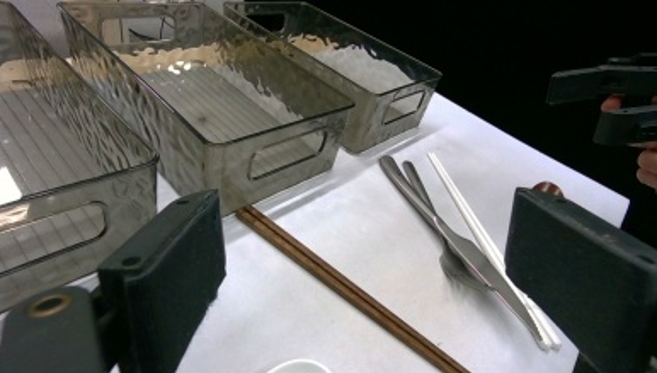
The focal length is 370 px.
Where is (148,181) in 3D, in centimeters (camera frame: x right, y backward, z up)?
(-10.7, -22.2, 0.3)

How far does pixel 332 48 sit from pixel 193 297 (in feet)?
1.765

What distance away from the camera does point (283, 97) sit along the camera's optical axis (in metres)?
0.405

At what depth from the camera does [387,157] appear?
41.8 centimetres

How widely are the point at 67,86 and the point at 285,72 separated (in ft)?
0.631

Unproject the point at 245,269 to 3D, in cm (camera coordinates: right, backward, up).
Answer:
(-5.9, -26.8, -6.0)

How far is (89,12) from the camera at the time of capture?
14.65 inches

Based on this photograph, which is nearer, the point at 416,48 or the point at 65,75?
the point at 65,75

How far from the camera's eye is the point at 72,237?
25.1 centimetres

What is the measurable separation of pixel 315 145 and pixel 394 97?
0.322ft

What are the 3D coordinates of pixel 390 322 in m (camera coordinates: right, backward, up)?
(0.044, -0.260, -0.096)

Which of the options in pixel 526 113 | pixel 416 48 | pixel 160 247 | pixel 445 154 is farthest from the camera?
pixel 416 48

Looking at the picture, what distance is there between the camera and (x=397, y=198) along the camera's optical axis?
374 mm

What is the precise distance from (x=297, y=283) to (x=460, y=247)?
14.6 cm

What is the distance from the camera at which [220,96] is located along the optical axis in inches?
17.14

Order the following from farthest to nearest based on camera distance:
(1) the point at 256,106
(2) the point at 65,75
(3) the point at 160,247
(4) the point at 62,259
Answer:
(1) the point at 256,106 → (2) the point at 65,75 → (4) the point at 62,259 → (3) the point at 160,247

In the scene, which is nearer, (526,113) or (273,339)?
(273,339)

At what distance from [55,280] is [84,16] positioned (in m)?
0.287

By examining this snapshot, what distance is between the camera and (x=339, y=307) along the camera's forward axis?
263mm

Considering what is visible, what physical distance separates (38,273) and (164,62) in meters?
0.319

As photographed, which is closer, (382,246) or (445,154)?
(382,246)

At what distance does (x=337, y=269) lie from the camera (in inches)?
11.32

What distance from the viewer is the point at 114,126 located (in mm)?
252
